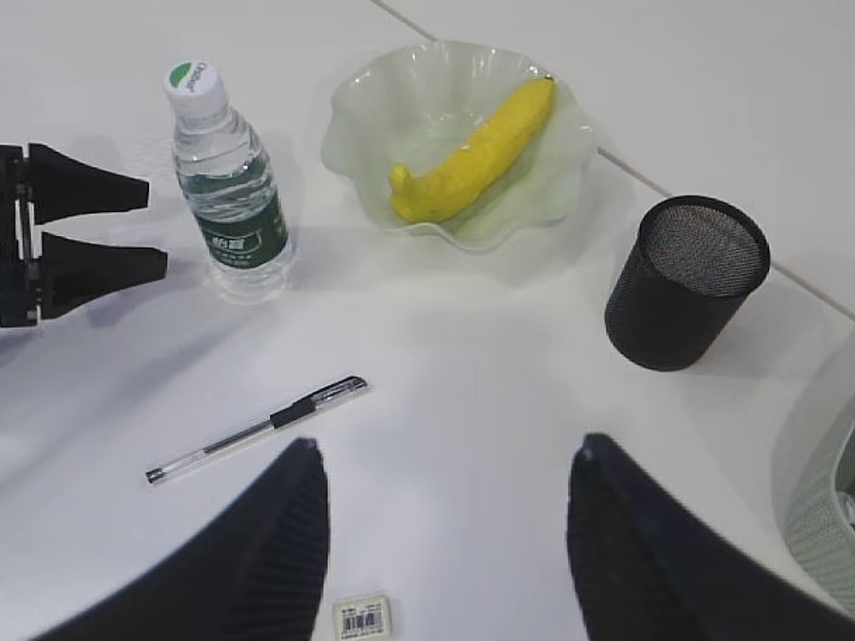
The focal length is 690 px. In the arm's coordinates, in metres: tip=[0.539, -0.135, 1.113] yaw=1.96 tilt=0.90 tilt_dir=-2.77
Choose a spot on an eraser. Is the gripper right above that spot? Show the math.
Eraser: pixel (363, 619)
Going straight down, the gripper lands at: (419, 605)
Gap right in the picture ≈ -0.033 m
Gap up in the picture ≈ -0.008 m
Picture right, in the arm's axes = (cos(yaw), sin(yaw)) = (cos(1.96), sin(1.96)) = (-0.379, 0.925)
Picture up, in the arm's axes = (-sin(yaw), cos(yaw)) = (-0.925, -0.379)
Move = gap right · picture right + gap up · picture up = -0.033 · (-0.379, 0.925) + (-0.008) · (-0.925, -0.379) = (0.020, -0.027) m
Target = tip + move = (0.539, -0.135) + (0.020, -0.027) = (0.559, -0.162) m
Distance to move = √(0.020² + (-0.027)²) = 0.034 m
Lined up (within 0.02 m)? 0.034 ≥ 0.02, so no
